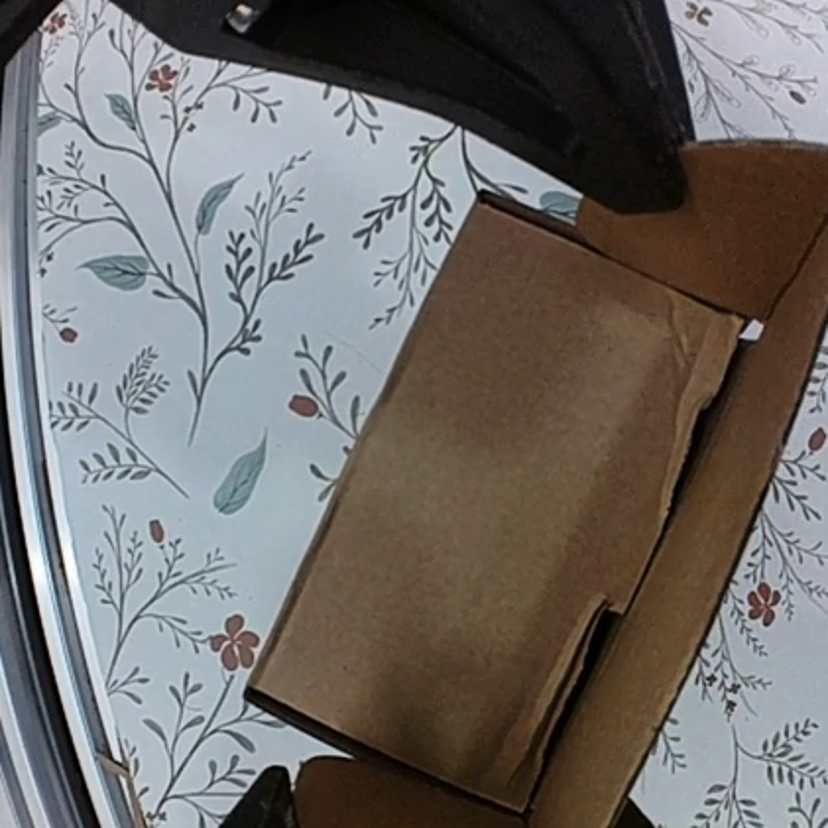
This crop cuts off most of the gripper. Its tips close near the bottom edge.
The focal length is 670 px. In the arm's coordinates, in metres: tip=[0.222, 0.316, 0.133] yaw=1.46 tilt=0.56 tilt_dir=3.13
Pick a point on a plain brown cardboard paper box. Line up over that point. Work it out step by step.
Plain brown cardboard paper box: pixel (496, 616)
Where the gripper would land: (439, 750)
Error right in the picture ~ 0.010 m
Error up in the picture ~ 0.025 m
Picture right, in the arm's axes = (cos(yaw), sin(yaw)) = (cos(1.46), sin(1.46)) = (0.111, 0.994)
Picture up, in the arm's axes = (-sin(yaw), cos(yaw)) = (-0.994, 0.111)
Move = error right * picture right + error up * picture up = 0.010 * (0.111, 0.994) + 0.025 * (-0.994, 0.111) = (-0.024, 0.013) m
Goal = tip + move = (0.222, 0.316) + (-0.024, 0.013) = (0.198, 0.329) m
Length of the move = sqrt((-0.024)**2 + 0.013**2) = 0.027 m
Lined up already (within 0.02 m)? 0.027 >= 0.02, so no
